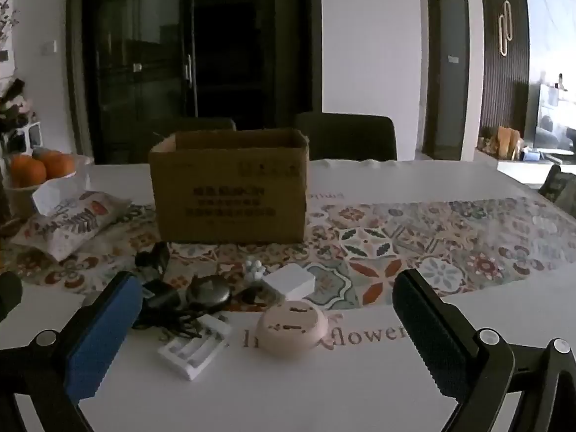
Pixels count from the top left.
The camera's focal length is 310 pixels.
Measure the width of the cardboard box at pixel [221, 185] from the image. Around 21.9 centimetres
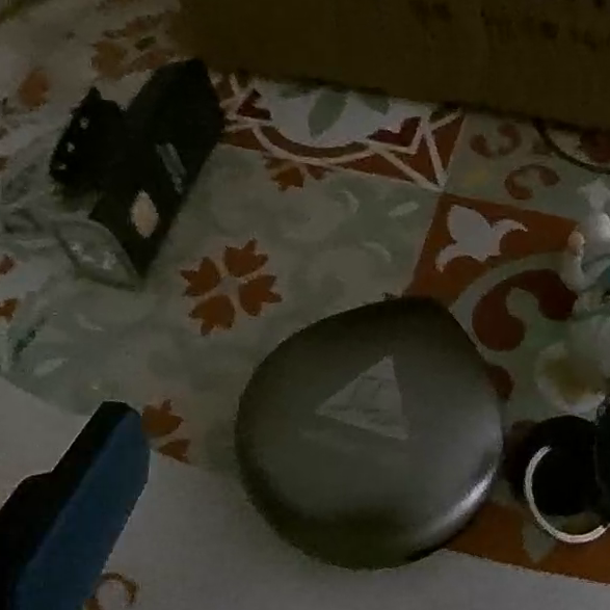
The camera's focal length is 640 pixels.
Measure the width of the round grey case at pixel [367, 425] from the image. Around 5.1 centimetres
